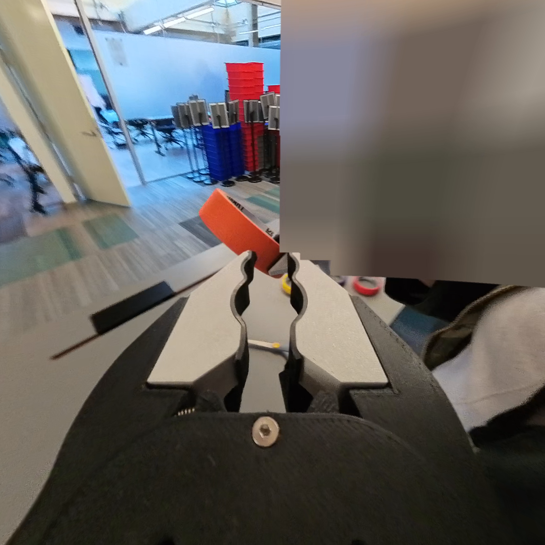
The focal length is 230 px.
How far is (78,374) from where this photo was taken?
0.602 metres

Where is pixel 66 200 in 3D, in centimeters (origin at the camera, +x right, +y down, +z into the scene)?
(-281.0, -97.7, 311.5)

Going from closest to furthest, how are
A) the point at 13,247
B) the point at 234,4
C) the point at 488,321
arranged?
the point at 488,321 < the point at 13,247 < the point at 234,4

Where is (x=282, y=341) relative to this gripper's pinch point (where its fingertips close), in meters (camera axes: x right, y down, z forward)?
(0.028, 0.217, 0.518)

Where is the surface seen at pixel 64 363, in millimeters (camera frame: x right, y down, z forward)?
(-570, 250, 626)

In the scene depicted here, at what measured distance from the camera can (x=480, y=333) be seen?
0.211 metres

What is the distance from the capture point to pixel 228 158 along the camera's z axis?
398.4cm

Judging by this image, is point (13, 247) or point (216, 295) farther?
point (13, 247)

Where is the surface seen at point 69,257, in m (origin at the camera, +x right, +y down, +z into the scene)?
(-2.063, -0.149, 2.325)

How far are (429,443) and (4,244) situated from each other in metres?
3.897

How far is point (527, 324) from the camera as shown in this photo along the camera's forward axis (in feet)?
0.573

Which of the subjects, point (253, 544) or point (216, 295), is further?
point (216, 295)

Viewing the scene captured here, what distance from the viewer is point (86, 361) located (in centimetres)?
62.9

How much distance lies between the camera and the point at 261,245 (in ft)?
0.556

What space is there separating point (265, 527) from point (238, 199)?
3.599m

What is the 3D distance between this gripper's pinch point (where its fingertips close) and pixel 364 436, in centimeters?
11.7

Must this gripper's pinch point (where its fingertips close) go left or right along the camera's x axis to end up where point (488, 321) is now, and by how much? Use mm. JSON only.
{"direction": "right", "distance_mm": 197}

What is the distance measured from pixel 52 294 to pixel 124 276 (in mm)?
545

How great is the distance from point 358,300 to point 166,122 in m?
5.671

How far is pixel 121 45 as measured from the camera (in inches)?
120.83

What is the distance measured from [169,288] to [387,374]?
2.914 ft

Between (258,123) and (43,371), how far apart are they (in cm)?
450.0

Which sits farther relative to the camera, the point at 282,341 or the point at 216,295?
the point at 282,341

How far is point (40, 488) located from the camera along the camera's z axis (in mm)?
431

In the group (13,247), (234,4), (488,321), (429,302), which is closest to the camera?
(488,321)

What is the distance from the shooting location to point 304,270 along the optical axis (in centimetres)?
11.2

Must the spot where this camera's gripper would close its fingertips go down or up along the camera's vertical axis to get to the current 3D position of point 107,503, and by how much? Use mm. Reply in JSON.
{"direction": "down", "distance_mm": 56}
